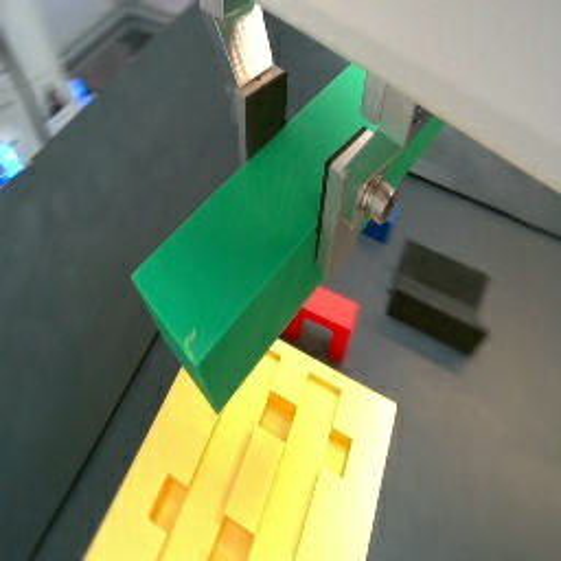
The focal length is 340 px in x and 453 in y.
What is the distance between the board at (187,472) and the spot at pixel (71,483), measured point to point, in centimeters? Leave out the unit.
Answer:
14.4
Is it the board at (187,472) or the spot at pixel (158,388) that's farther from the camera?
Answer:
spot at pixel (158,388)
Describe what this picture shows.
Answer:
A gripper holds a long green block above a yellow board with recessed slots, with red, black and blue pieces lying nearby on a dark grey surface.
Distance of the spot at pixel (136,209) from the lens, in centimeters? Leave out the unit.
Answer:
44.9
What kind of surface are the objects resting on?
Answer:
They are resting on a smooth, dark grey surface.
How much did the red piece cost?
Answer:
Can't tell from the photo.
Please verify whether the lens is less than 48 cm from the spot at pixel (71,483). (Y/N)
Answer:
Y
